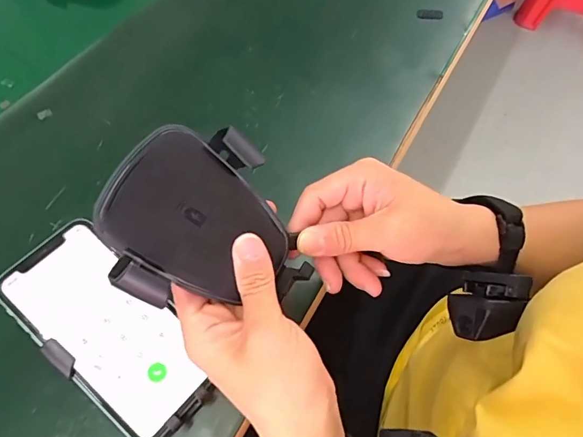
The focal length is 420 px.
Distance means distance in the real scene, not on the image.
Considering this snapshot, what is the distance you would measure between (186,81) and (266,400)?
0.335 metres

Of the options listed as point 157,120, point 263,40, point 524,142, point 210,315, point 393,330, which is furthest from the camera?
point 524,142

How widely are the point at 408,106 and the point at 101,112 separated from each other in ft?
0.998

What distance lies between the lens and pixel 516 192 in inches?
56.67

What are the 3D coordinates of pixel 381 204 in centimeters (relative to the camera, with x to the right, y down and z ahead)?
(5.5, -0.9, 25.8)

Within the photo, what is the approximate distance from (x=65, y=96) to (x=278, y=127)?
21.1cm

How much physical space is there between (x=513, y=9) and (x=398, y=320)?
1418mm

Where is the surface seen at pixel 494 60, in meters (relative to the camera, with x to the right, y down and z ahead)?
(0.749, -0.584, 1.560)

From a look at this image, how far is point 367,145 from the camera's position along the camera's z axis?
0.417 metres

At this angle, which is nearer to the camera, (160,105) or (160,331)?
(160,331)

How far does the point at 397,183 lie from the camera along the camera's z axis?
26.1cm

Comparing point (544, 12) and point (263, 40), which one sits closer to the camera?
point (263, 40)

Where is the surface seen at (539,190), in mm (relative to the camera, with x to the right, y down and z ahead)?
(839, -96, 1443)

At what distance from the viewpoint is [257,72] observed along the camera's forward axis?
443mm

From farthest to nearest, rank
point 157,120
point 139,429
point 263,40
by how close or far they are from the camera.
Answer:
1. point 263,40
2. point 157,120
3. point 139,429

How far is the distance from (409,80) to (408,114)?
43mm

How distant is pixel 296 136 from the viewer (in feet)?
1.361

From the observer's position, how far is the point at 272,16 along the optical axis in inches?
18.93

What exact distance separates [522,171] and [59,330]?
1.483 metres

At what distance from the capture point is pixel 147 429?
271 millimetres

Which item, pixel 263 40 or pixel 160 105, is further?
pixel 263 40

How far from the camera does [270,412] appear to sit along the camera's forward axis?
8.31 inches

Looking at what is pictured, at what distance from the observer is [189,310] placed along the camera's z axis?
22.8 centimetres
